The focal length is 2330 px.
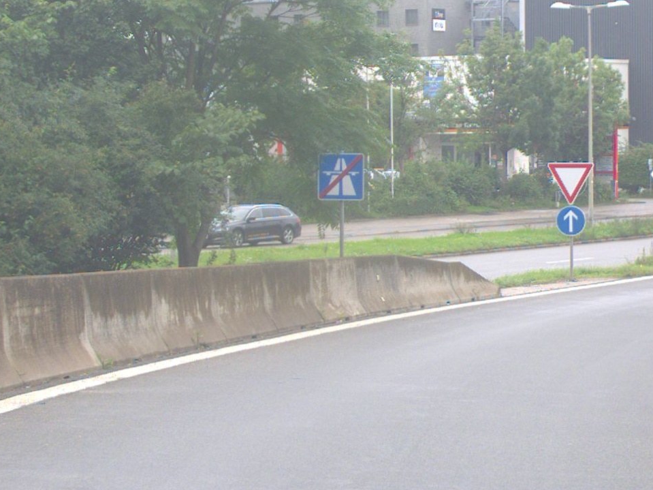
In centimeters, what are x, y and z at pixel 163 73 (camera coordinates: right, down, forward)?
(-258, -268, 3693)

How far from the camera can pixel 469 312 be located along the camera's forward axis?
37755 millimetres

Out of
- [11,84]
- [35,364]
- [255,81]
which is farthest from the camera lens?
[255,81]

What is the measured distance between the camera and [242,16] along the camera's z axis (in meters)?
41.7

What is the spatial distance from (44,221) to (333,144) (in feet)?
35.2

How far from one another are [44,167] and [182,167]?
2532 mm

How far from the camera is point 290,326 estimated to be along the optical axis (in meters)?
32.3

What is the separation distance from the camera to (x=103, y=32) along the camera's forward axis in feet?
120

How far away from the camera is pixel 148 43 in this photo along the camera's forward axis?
3782 centimetres

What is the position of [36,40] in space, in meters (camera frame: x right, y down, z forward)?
(-4.22, -2.96, 34.10)

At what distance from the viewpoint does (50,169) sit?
32.1m

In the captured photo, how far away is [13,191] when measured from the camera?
105 ft

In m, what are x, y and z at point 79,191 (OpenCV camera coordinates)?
(-3.38, -0.72, 32.00)

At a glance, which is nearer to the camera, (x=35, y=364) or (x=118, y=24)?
(x=35, y=364)

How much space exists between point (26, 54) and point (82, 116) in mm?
1259

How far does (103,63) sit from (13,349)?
54.0 ft

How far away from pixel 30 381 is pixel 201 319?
7.51m

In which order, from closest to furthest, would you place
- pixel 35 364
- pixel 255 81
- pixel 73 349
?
pixel 35 364
pixel 73 349
pixel 255 81

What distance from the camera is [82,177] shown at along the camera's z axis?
3285cm

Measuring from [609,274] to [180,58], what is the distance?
20825 millimetres

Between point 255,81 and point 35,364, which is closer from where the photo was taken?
point 35,364

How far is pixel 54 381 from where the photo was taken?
2132 centimetres
